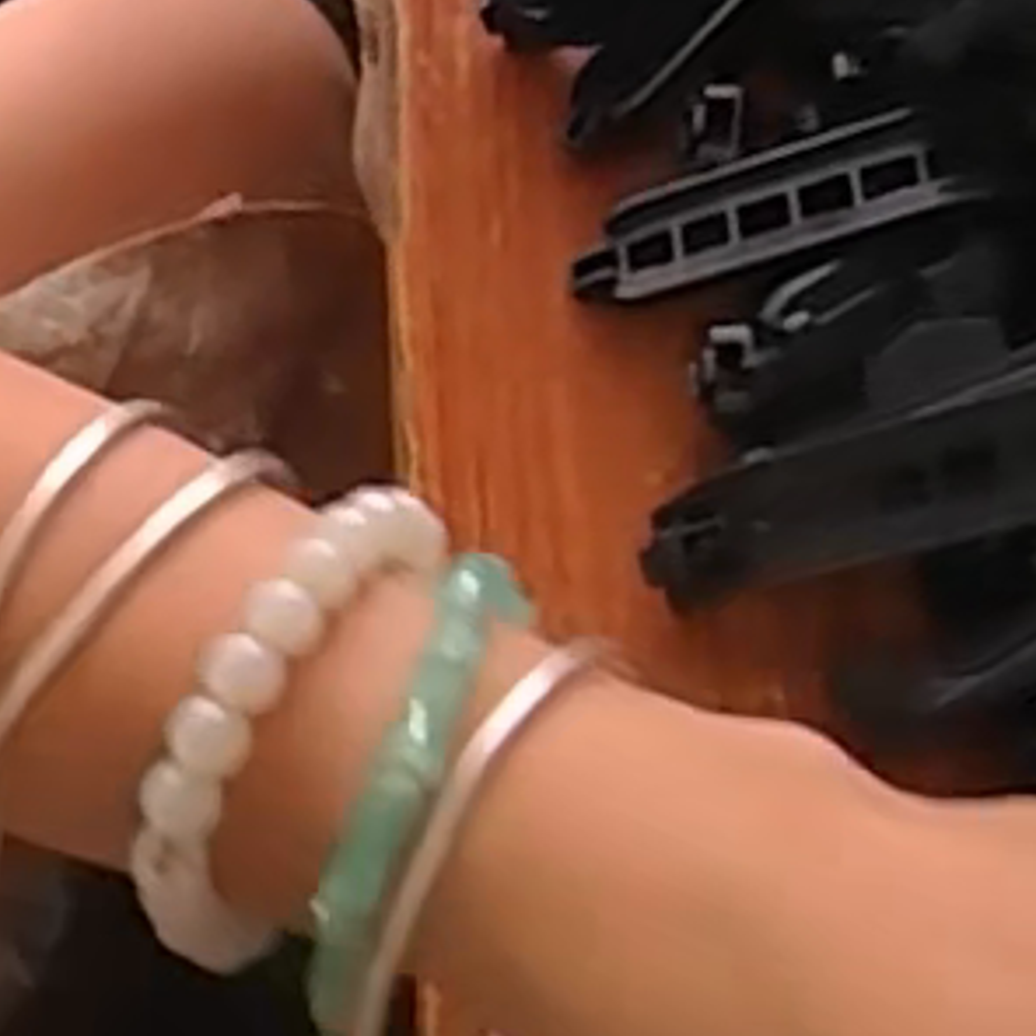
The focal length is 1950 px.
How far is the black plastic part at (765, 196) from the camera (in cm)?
29.1
